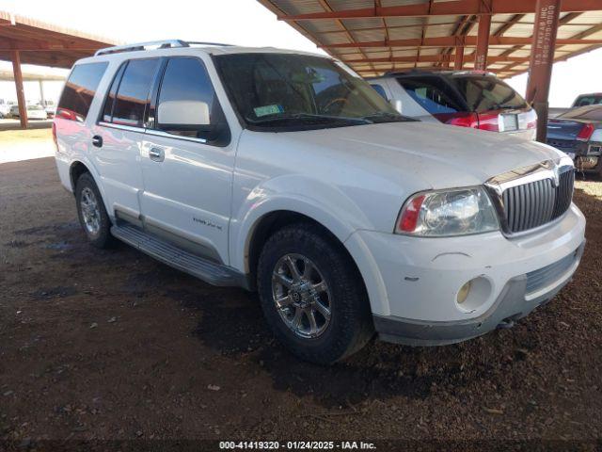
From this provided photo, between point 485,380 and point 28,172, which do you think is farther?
point 28,172

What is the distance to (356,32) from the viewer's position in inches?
799

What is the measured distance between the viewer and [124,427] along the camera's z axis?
2.37 m

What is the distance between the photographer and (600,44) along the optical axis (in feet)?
71.4

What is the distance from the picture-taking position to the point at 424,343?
95.5 inches

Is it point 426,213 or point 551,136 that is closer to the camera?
point 426,213

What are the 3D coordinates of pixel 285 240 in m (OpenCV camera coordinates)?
(-0.09, 0.09, 2.81)

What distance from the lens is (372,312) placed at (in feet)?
8.13

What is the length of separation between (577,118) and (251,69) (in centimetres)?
850

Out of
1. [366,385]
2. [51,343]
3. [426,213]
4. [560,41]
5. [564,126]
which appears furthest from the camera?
[560,41]

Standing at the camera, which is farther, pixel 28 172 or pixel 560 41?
pixel 560 41

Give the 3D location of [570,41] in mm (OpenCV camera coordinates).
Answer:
(11966, -8165, 21031)

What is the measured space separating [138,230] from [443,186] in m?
2.99

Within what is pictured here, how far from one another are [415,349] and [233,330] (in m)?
1.25

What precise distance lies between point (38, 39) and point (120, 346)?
28.2 m

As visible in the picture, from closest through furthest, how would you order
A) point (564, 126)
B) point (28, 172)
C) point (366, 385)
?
1. point (366, 385)
2. point (564, 126)
3. point (28, 172)

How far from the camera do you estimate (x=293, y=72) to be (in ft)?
11.8

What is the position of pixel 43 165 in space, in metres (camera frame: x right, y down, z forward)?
(-6.59, -1.55, 12.12)

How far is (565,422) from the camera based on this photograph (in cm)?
236

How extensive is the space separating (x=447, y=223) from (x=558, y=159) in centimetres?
119

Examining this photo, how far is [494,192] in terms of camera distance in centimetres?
240

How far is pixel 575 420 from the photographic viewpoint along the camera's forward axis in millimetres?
2367

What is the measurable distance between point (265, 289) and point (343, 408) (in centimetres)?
89
